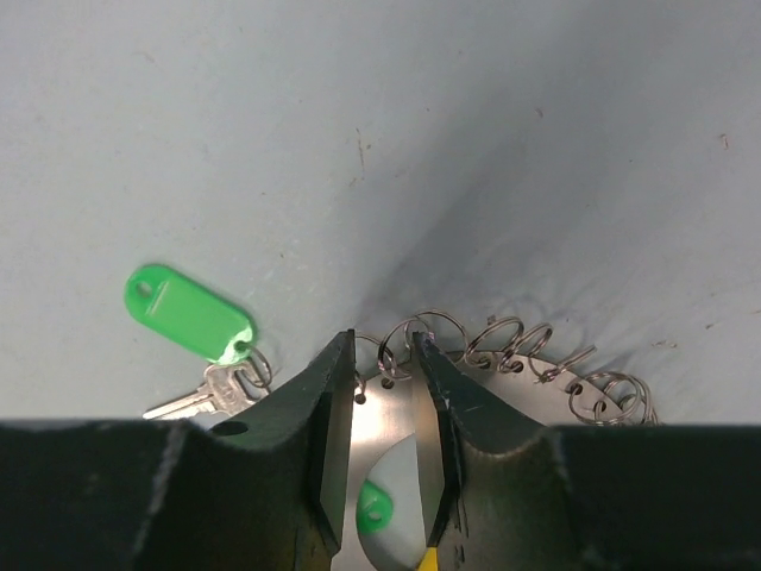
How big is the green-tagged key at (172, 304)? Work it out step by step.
Physical size ≈ 4.9 cm
Opposite edges: (128, 280), (250, 349)
Size in pixels = √((250 − 128)² + (349 − 280)²) = 140 px
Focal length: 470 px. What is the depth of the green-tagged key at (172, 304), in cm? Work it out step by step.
Depth = focal length × physical size ÷ size in pixels = 470 × 4.9 ÷ 140 = 16.4 cm
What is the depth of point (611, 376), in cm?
15.9
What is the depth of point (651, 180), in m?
0.139
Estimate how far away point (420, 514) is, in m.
0.185
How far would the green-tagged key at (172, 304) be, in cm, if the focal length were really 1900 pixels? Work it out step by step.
Depth = focal length × physical size ÷ size in pixels = 1900 × 4.9 ÷ 140 = 66.5 cm
